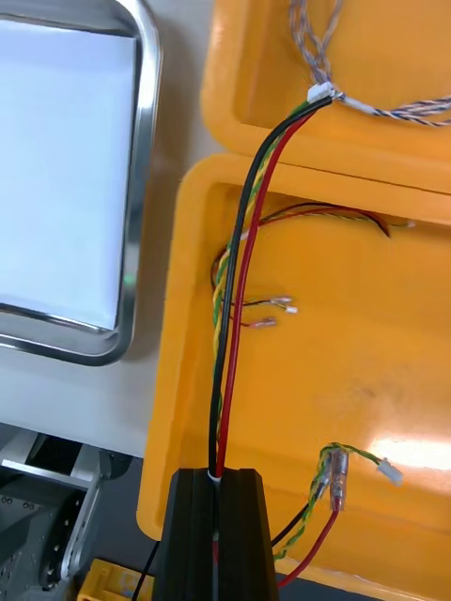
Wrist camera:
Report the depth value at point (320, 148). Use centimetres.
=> 19.2 centimetres
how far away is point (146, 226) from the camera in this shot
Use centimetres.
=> 28.7 centimetres
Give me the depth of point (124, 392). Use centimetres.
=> 34.6 centimetres
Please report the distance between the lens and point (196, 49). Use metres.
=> 0.242 metres
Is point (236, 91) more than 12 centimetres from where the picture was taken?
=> yes
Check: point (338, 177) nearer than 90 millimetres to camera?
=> no
